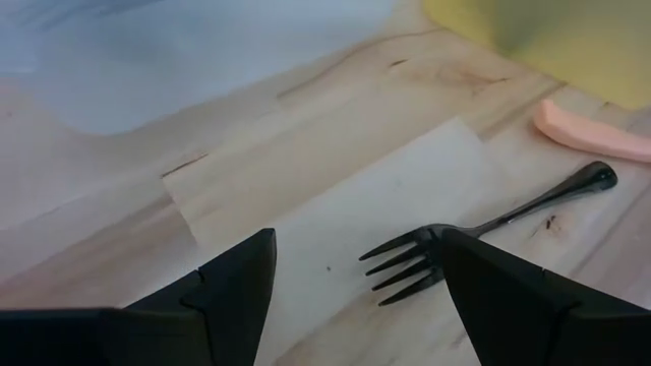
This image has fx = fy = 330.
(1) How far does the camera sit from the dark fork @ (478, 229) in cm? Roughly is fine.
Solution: 15 cm
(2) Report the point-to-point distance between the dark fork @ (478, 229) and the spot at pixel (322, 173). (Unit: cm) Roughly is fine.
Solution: 8 cm
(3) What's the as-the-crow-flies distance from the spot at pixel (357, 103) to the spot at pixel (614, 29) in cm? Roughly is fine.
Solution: 15 cm
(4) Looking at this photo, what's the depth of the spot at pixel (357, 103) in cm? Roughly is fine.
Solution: 17 cm
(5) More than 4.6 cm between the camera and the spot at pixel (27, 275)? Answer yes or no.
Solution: yes
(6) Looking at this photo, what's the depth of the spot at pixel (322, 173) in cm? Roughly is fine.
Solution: 15 cm
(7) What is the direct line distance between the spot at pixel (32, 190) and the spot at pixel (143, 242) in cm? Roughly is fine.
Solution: 4 cm
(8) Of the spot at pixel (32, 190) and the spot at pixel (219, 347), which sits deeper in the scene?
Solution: the spot at pixel (32, 190)
